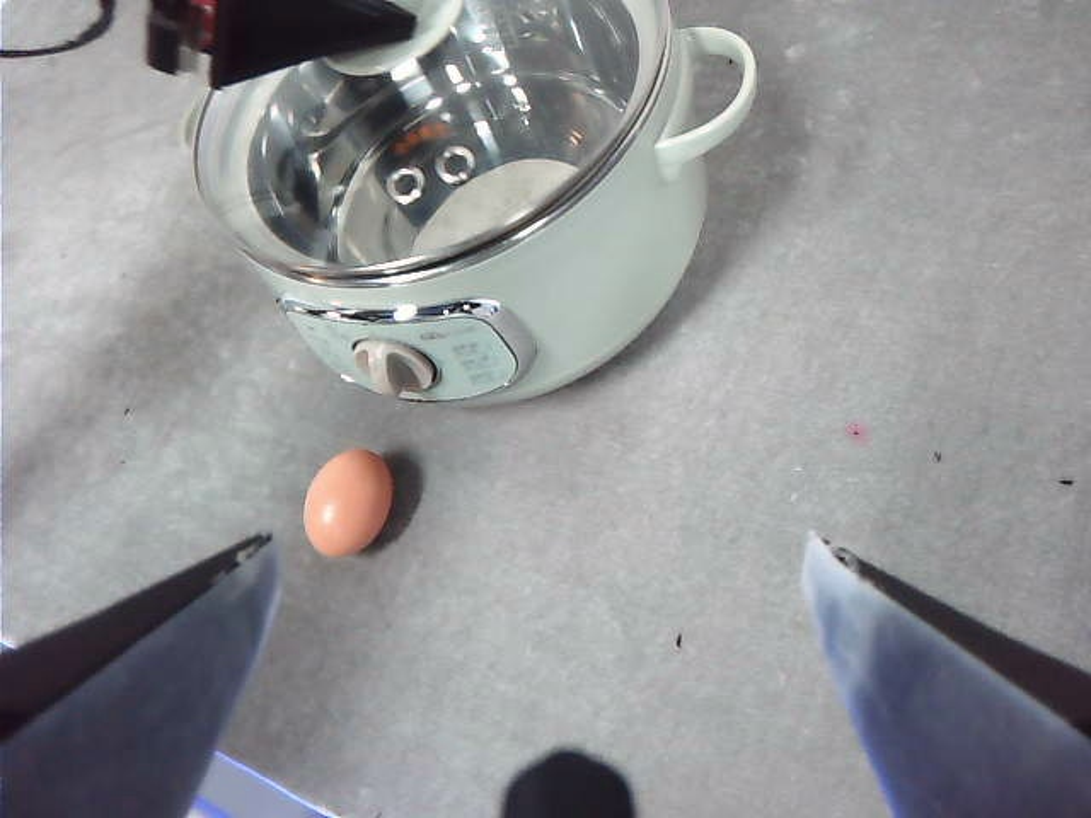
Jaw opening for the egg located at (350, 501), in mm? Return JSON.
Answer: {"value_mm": 43}
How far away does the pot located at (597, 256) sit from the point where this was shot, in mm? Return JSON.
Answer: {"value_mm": 339}
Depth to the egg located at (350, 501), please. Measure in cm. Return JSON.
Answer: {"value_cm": 39.4}
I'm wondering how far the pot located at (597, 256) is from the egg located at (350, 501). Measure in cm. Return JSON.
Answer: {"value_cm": 17.8}
